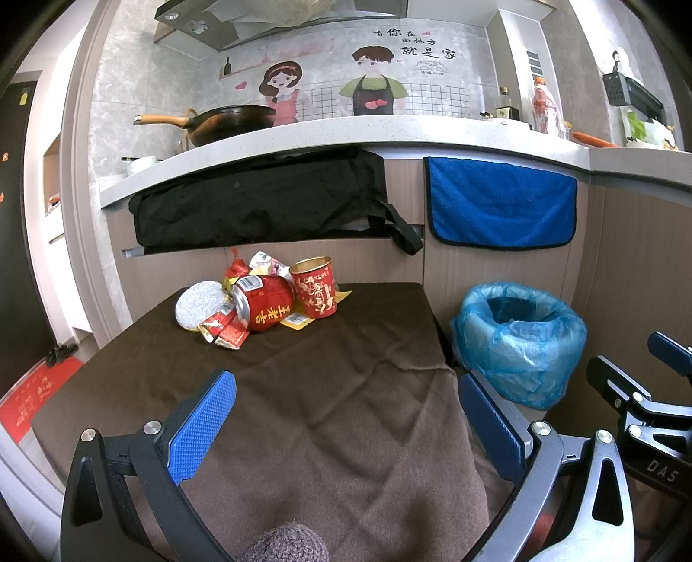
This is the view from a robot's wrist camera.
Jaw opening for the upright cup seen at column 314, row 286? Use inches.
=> I'd put it at 2.4in.
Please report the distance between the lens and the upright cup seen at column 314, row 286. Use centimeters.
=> Its depth is about 39.2cm.
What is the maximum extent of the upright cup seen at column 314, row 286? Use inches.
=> It comes to about 4.1in.
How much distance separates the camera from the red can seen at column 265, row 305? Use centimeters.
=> 38.0cm or so.
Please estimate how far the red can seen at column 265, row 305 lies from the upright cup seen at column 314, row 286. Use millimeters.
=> Straight line: 78mm.
